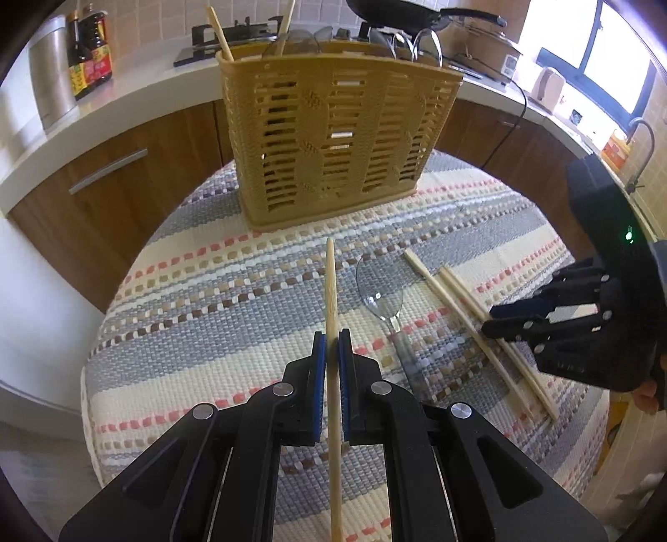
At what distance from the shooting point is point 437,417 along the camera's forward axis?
66 mm

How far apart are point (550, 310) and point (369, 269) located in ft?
0.499

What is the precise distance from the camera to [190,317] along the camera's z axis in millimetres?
168

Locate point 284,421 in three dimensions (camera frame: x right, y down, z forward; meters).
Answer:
(-0.014, 0.042, 0.066)

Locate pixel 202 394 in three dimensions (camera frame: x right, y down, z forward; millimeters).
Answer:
(-88, 79, 143)

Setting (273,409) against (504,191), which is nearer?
(273,409)

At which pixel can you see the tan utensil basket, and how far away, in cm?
(338, 136), 15.9 cm

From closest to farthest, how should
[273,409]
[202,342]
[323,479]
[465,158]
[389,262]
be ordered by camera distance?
[273,409], [323,479], [202,342], [389,262], [465,158]

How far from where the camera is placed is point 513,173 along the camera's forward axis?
797 mm

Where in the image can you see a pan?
[399,12]

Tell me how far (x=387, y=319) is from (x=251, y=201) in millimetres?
138

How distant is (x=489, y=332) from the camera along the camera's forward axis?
178mm

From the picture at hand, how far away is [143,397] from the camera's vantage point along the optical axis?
5.21 inches

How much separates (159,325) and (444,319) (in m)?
0.224

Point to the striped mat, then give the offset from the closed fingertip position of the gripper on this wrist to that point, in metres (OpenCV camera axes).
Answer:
[208,292], offset (-0.095, -0.023, 0.050)

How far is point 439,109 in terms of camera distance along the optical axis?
165 mm

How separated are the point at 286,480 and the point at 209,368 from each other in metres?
0.091

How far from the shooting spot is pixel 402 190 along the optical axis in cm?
24.9

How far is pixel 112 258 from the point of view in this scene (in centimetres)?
34.5

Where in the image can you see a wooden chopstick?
(332,288)

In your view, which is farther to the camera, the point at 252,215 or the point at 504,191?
the point at 504,191
